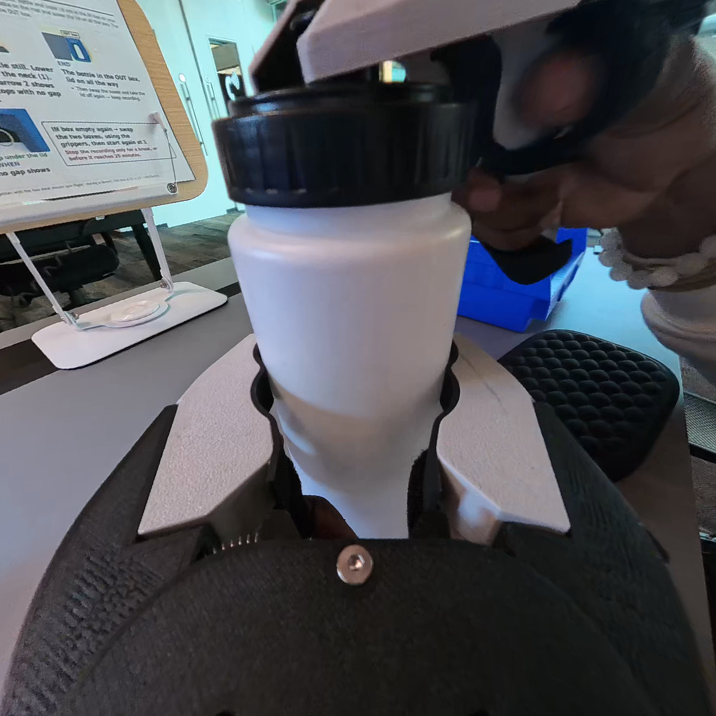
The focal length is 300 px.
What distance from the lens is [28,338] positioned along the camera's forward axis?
1.381 feet

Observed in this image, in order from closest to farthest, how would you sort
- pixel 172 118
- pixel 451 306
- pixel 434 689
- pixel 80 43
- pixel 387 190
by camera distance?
pixel 434 689, pixel 387 190, pixel 451 306, pixel 80 43, pixel 172 118

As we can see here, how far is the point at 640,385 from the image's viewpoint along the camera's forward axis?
25.4 cm

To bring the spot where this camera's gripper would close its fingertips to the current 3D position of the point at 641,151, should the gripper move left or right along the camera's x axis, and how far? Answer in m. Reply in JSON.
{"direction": "right", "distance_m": 0.102}

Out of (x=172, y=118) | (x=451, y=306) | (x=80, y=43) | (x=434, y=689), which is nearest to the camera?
(x=434, y=689)

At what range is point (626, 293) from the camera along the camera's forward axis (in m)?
0.430

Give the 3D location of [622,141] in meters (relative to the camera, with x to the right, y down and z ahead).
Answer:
(0.093, -0.077, 0.106)

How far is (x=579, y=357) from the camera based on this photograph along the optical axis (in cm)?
29.1

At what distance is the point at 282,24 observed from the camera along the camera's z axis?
0.071 meters

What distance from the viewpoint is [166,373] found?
1.105 feet

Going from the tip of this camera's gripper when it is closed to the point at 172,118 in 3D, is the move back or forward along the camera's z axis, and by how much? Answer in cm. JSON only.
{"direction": "forward", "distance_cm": 26.2}

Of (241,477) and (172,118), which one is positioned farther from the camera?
(172,118)

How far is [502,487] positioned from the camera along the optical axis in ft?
0.213

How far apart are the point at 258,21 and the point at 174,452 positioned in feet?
20.873

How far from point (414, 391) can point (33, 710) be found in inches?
3.42

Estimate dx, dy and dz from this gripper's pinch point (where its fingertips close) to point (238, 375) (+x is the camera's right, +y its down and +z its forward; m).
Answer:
(-0.039, 0.015, -0.045)

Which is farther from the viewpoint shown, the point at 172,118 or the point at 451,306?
the point at 172,118

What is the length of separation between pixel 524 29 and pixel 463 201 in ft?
0.159

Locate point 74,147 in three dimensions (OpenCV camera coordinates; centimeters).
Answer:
(-31.3, -23.3, 33.2)

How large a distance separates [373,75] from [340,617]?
0.096m

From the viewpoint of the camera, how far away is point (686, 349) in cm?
19.8

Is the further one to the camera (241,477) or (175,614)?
(241,477)

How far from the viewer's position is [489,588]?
4.7 centimetres

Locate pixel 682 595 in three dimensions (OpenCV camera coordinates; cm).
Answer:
(16.9, 12.4, 15.7)

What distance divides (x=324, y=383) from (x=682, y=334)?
238 mm

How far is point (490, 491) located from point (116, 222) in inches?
72.69

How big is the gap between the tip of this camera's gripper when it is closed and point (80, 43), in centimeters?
48.9
